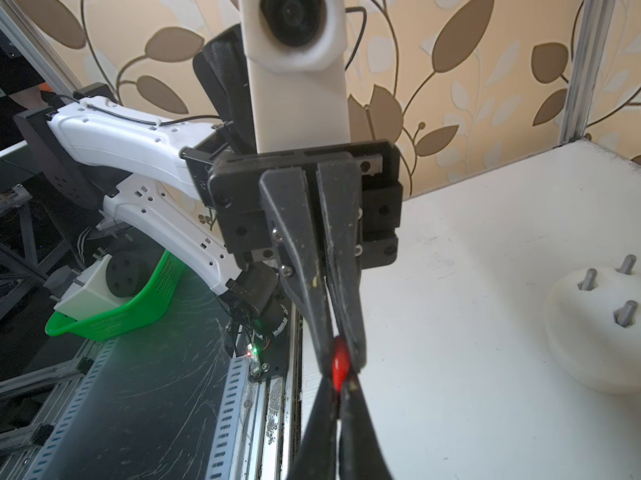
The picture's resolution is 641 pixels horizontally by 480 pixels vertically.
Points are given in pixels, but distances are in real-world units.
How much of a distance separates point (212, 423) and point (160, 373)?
0.622 feet

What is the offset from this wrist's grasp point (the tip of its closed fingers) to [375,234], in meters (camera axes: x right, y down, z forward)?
(0.029, -0.052, 0.069)

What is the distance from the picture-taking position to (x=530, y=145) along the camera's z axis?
0.656 m

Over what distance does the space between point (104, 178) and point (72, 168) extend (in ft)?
0.105

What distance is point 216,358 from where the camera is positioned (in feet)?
1.763

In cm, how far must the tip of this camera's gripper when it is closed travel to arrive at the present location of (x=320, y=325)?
2.0

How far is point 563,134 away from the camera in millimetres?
631

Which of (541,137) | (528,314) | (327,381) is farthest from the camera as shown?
(541,137)

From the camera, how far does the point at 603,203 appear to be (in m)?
0.448

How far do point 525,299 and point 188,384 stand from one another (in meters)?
0.596

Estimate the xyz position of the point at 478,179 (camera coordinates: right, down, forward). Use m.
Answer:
(0.372, -0.132, 0.610)

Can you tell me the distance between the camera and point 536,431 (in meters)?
0.294

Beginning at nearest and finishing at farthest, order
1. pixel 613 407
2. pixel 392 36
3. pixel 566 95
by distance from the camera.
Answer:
1. pixel 613 407
2. pixel 392 36
3. pixel 566 95

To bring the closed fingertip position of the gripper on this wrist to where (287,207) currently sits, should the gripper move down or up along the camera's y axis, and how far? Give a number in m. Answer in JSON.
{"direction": "up", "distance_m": 0.063}

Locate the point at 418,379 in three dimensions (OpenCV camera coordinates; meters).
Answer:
(0.140, 0.184, 0.378)

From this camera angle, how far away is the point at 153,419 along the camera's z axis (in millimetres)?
500

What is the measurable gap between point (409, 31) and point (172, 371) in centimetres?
79.0

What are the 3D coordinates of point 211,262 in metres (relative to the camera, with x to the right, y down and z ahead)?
(-0.169, 0.033, 0.434)

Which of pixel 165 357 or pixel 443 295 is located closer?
pixel 443 295

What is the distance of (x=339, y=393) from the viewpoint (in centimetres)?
8.3

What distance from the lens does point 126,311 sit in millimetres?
644

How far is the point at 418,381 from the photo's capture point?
0.376 metres

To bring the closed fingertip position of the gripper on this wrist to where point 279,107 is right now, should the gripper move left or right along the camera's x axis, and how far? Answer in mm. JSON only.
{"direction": "left", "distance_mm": 26}

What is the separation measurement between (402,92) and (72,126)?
0.564m

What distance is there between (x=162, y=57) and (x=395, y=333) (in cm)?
66.2

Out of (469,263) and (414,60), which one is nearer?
(469,263)

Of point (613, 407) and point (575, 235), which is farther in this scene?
point (575, 235)
